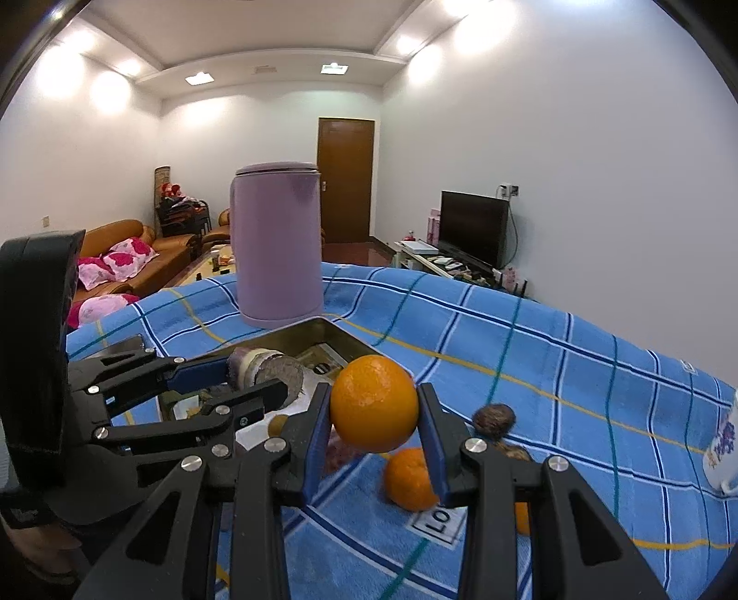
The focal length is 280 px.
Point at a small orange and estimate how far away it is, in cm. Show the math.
Position in the image: (372, 394)
Edge pixels: (330, 404), (418, 404)
Span in pixels = 418 − 330 = 88 px
True span ≈ 3.4 cm
Distance from the camera = focal length × true span / span in pixels = 280 × 3.4 / 88 = 10.8 cm
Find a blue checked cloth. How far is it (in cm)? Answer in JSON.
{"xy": [598, 405], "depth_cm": 24.6}
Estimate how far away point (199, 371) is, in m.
0.147
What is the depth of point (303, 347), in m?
0.325
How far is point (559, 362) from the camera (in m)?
0.293
